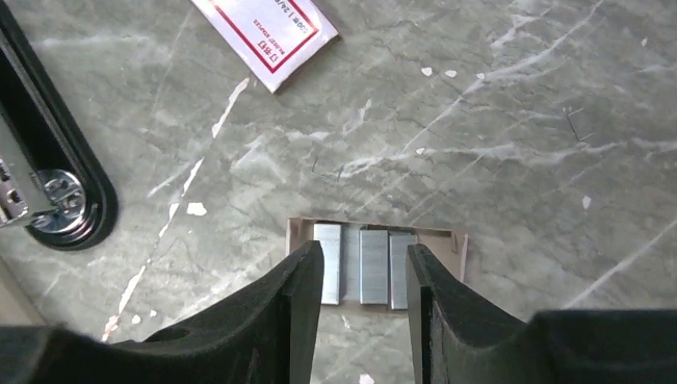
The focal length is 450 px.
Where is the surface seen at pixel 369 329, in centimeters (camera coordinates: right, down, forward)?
(1.5, 6.4, 20.8)

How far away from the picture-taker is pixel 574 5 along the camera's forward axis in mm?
190

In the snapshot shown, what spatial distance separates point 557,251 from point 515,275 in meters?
0.022

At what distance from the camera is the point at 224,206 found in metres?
0.212

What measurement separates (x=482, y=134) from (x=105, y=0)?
0.179 metres

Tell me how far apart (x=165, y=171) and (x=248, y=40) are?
0.231 ft

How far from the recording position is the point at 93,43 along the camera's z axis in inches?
8.41

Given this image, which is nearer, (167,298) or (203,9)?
(203,9)

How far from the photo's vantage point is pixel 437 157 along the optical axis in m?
0.201

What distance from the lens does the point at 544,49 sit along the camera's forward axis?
0.193 metres

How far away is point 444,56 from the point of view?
0.198 metres

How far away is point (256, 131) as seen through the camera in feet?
0.684

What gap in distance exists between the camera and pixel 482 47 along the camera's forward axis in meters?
0.196

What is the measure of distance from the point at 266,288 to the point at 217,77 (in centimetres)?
13.3

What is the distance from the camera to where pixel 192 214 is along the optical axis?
214mm

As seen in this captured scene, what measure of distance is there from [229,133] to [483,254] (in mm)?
128

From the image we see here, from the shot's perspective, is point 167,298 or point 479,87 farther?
point 167,298

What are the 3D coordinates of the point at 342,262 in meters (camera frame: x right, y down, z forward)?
(0.002, 0.032, 0.207)

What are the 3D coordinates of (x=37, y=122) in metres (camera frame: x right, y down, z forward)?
(-0.130, -0.030, 0.209)

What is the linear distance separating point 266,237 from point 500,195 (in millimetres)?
108
